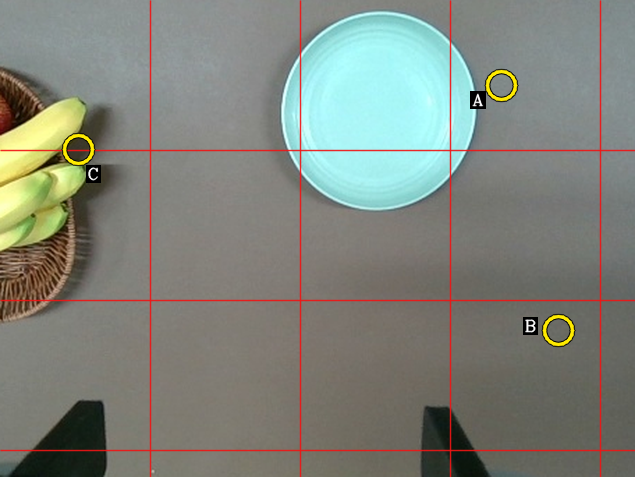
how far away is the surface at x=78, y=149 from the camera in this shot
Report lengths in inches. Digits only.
23
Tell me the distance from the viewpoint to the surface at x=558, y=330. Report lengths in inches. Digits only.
25
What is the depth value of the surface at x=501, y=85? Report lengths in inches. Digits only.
23
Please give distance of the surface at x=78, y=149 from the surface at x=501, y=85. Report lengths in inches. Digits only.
18
